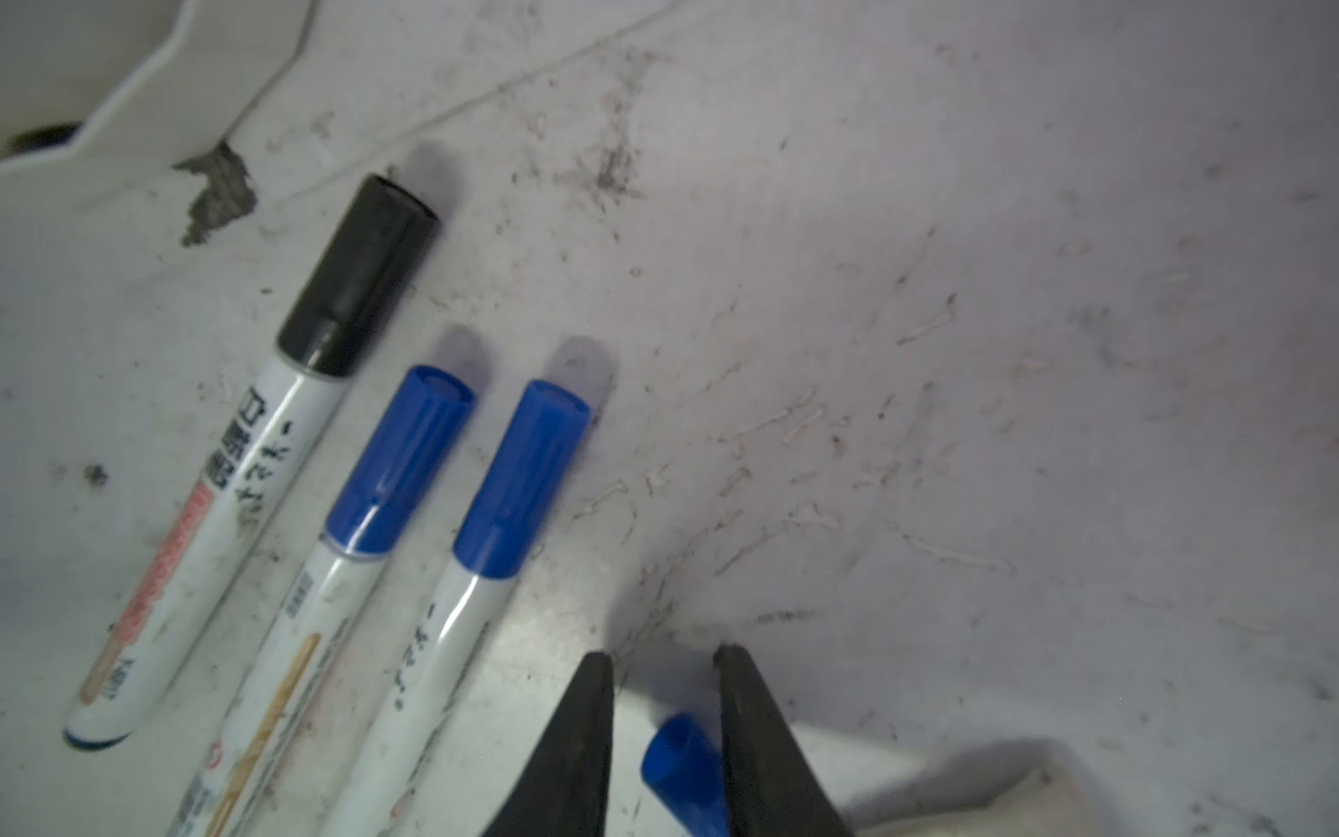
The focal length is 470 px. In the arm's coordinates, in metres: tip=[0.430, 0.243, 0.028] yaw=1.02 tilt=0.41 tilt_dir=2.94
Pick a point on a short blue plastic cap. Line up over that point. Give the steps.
Short blue plastic cap: pixel (681, 762)
Where the gripper would land: (659, 660)
Error right in the picture ~ 0.005 m
Error up in the picture ~ -0.017 m
Picture right, in the arm's axes = (cos(yaw), sin(yaw)) = (cos(1.02), sin(1.02)) = (0.523, 0.852)
Picture up, in the arm's axes = (-sin(yaw), cos(yaw)) = (-0.852, 0.523)
Move = error right * picture right + error up * picture up = 0.005 * (0.523, 0.852) + (-0.017) * (-0.852, 0.523) = (0.017, -0.005) m
New position = tip + move = (0.430, 0.243) + (0.017, -0.005) = (0.447, 0.238) m
Distance to move = sqrt(0.017**2 + (-0.005)**2) = 0.018 m
Lined up before moving (within 0.02 m)? 0.018 < 0.02, so yes
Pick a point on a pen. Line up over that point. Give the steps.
Pen: pixel (388, 228)
Where the gripper would land: (659, 660)
Error right in the picture ~ -0.046 m
Error up in the picture ~ 0.080 m
Picture right, in the arm's axes = (cos(yaw), sin(yaw)) = (cos(1.02), sin(1.02)) = (0.523, 0.852)
Picture up, in the arm's axes = (-sin(yaw), cos(yaw)) = (-0.852, 0.523)
Move = error right * picture right + error up * picture up = -0.046 * (0.523, 0.852) + 0.080 * (-0.852, 0.523) = (-0.092, 0.003) m
New position = tip + move = (0.430, 0.243) + (-0.092, 0.003) = (0.338, 0.246) m
Distance to move = sqrt((-0.092)**2 + 0.003**2) = 0.092 m
Lined up before moving (within 0.02 m)? 0.092 >= 0.02, so no
